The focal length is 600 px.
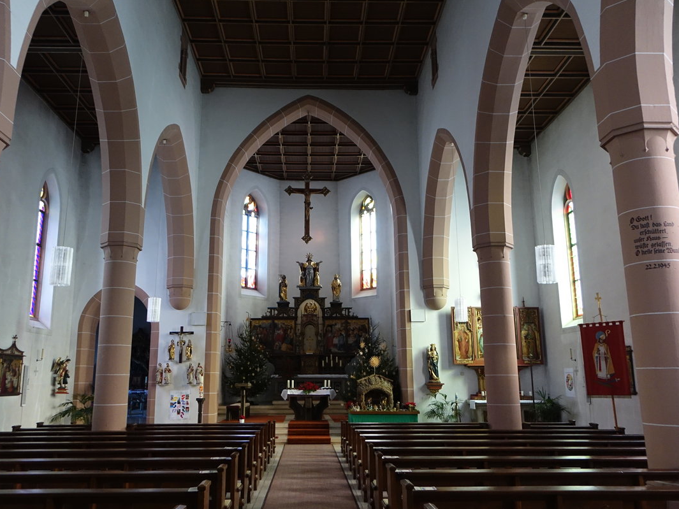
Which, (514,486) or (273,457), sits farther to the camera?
(273,457)

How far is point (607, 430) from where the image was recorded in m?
8.18

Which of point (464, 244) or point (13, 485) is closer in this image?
point (13, 485)

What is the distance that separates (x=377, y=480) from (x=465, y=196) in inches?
507

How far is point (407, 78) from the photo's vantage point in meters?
15.8

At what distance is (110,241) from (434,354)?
8.70 meters

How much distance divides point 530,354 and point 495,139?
794cm

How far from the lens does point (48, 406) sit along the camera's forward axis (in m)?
14.5

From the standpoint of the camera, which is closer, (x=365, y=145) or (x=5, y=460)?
(x=5, y=460)

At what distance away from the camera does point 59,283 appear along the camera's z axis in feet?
31.2

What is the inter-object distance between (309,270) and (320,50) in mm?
9292

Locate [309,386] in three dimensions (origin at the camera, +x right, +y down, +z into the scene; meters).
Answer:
(-0.78, 3.43, 15.64)

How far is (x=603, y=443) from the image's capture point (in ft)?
22.1

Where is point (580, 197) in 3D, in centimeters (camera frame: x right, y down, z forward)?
(559, -134, 1407)

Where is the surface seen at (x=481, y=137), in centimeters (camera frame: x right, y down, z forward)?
(241, -198, 1023)

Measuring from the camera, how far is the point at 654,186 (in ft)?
17.2

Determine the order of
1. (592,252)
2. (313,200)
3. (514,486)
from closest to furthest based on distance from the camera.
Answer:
(514,486) < (592,252) < (313,200)

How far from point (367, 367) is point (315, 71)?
816 centimetres

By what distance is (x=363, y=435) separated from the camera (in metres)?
7.84

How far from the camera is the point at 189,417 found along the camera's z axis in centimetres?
1459

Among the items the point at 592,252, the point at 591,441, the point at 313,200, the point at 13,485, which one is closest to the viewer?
the point at 13,485

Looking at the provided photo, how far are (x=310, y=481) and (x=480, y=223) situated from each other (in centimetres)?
498

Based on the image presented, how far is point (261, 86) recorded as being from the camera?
1581cm
